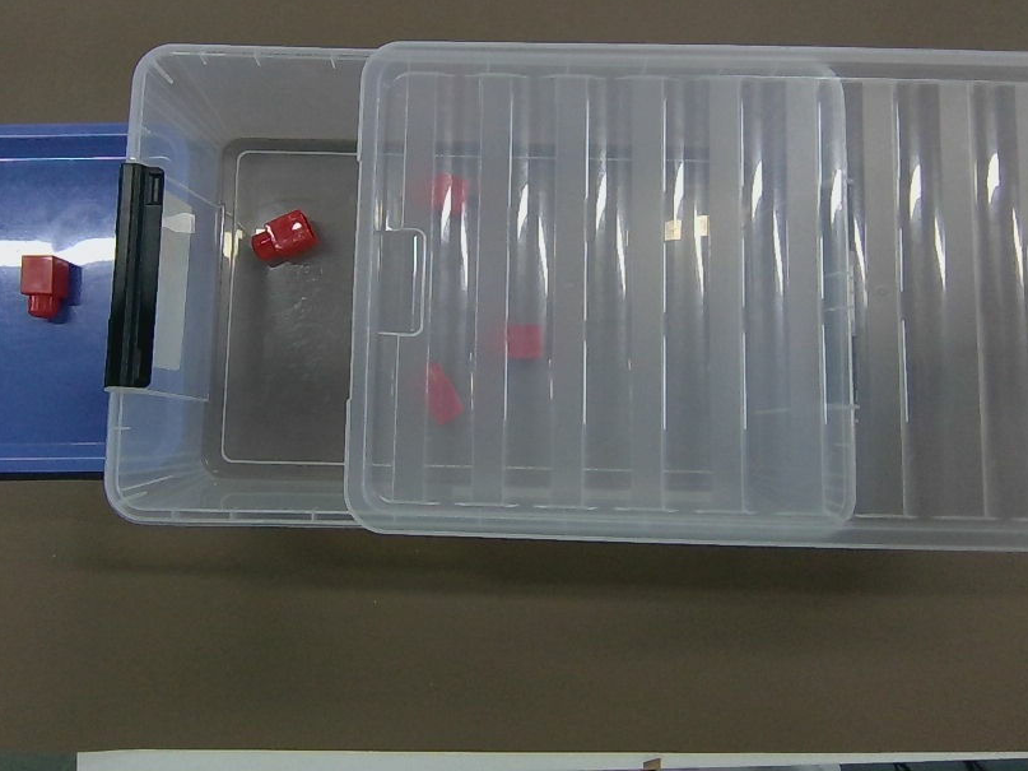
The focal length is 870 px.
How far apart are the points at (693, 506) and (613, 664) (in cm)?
24.2
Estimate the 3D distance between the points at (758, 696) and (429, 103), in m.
0.617
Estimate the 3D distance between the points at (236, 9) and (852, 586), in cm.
82.9
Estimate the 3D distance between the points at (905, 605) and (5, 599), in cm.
84.4
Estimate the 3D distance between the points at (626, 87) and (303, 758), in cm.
66.8
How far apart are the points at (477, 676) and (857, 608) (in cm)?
36.2
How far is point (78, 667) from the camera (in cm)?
81.2
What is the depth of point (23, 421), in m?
0.841
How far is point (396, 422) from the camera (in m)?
0.670
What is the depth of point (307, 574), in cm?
83.1
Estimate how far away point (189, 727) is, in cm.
81.3
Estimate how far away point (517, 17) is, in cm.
88.9
